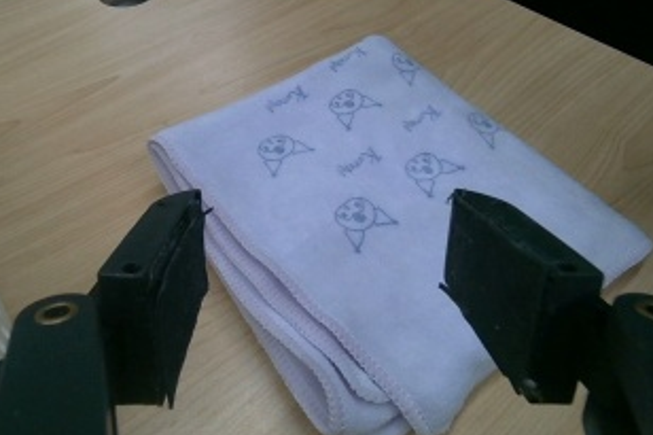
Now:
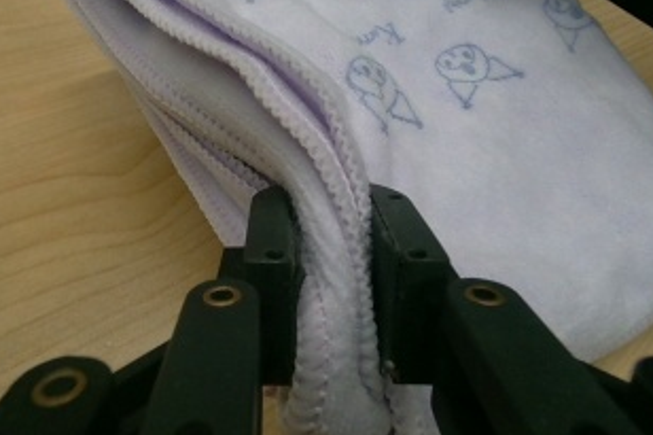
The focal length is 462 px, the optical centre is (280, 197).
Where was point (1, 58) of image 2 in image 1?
[98, 176]
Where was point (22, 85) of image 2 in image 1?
[118, 195]
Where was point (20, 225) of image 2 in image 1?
hidden
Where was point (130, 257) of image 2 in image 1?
[221, 315]
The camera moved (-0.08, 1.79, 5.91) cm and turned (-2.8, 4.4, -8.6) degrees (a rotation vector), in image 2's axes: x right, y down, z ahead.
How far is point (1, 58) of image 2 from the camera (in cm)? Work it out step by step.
Same point in image 1: (98, 176)
Lens distortion: small
With the camera's turn undone = (98, 176) rotated by (2.8, -4.4, 8.6) degrees = (62, 121)
Shift in y = 121 - 58 = 63 px
Pixels from centre = 121 - 197 = -76 px
Depth = (focal length * move down - pixels from centre * move ahead) / shift = (462 * 1.79 - (-76) * 5.91) / 63 = (826.98 - (-449.16)) / 63 = 1276.14 / 63 = 20.3 cm
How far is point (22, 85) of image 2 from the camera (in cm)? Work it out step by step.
Same point in image 1: (118, 195)
Lens distortion: small
With the camera's turn undone = (118, 195) rotated by (2.8, -4.4, 8.6) degrees = (81, 144)
Shift in x = 81 - 22 = 59 px
Pixels from centre = 81 - 280 = -199 px
Depth = (focal length * move right - pixels from centre * move ahead) / shift = (462 * (-0.08) - (-199) * 5.91) / 59 = (-36.96 - (-1176.09)) / 59 = 1139.13 / 59 = 19.3 cm
